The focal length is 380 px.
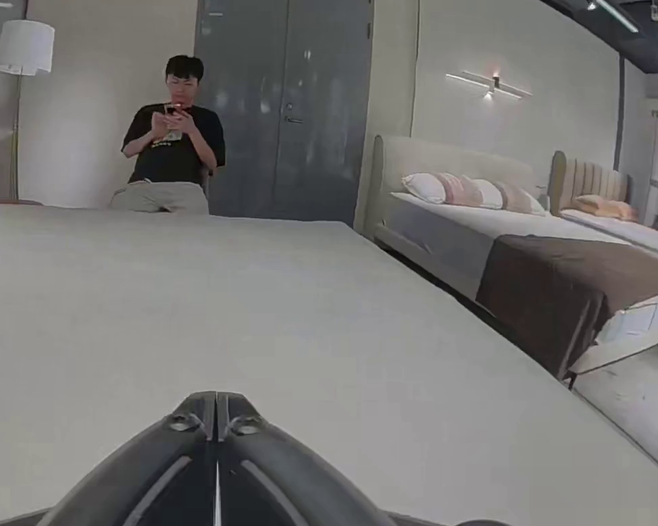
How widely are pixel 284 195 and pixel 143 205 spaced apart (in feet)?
5.50

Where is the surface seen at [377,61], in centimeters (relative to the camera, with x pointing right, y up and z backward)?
(48.8, 166.3, -295.9)

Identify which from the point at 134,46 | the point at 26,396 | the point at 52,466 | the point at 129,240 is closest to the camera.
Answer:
the point at 52,466

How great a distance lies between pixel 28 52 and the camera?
1443mm

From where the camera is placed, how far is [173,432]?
8.4cm

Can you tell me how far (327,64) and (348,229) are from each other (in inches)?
78.65

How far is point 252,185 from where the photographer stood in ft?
9.67

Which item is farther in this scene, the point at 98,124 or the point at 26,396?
the point at 98,124

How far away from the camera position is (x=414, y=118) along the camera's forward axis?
3.21m

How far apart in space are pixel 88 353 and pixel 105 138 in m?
2.56

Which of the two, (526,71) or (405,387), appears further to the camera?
(526,71)

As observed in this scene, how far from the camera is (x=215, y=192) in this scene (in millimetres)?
2858

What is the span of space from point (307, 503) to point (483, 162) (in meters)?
3.74

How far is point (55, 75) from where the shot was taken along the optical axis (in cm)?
208.4

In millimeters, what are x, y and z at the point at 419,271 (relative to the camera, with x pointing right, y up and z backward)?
(633, -66, -2674)

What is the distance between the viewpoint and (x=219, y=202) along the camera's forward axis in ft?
9.50

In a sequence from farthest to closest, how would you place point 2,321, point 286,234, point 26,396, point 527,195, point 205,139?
point 527,195
point 205,139
point 286,234
point 2,321
point 26,396

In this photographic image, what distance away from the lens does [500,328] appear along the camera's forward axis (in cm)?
181.5

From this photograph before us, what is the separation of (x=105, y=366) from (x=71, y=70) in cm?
278.3

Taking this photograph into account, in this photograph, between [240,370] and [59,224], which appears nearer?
[240,370]

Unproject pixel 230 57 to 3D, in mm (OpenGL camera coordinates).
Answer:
(-687, 1559, -2562)

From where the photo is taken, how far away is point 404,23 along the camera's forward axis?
2.92 m

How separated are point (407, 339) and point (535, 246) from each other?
4.525 feet
